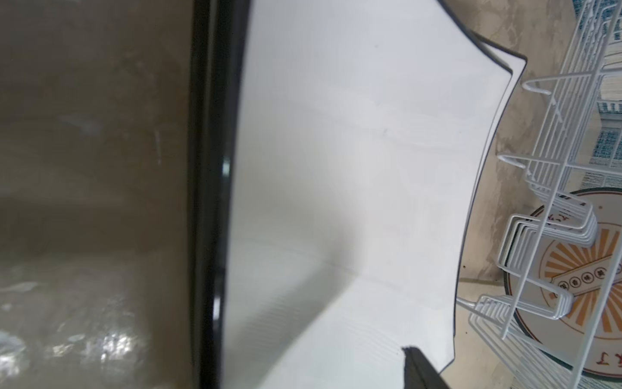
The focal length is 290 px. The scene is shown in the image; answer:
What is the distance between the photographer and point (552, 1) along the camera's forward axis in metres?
0.30

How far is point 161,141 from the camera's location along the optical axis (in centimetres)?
10.8

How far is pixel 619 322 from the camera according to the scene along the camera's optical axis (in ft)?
0.95

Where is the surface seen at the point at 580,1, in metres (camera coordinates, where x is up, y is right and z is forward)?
(0.225, 0.337, 0.347)

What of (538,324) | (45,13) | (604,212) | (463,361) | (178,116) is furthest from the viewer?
(463,361)

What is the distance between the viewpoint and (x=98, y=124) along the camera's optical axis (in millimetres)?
96

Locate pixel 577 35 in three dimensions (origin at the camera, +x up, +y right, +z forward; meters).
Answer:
(0.202, 0.363, 0.378)

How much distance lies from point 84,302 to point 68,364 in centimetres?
2.2

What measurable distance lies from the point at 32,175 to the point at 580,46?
0.59 m

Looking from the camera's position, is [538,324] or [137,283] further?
[538,324]

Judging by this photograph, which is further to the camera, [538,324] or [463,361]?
[463,361]

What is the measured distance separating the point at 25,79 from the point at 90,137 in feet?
0.06

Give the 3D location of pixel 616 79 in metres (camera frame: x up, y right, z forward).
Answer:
(0.213, 0.608, 0.546)

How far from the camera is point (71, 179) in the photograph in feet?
0.31

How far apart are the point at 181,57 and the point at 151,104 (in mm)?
19

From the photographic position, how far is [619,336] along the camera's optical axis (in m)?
0.28

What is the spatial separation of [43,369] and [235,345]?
0.206 feet

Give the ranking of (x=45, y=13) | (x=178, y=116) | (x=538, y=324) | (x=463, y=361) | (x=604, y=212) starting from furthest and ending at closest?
(x=463, y=361) → (x=538, y=324) → (x=604, y=212) → (x=178, y=116) → (x=45, y=13)

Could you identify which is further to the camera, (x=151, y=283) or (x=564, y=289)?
(x=564, y=289)

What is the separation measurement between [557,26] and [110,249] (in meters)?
0.47

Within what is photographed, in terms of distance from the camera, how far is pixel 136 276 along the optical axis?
11.3 cm

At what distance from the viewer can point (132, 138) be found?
102 millimetres

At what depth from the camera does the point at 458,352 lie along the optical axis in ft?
1.26
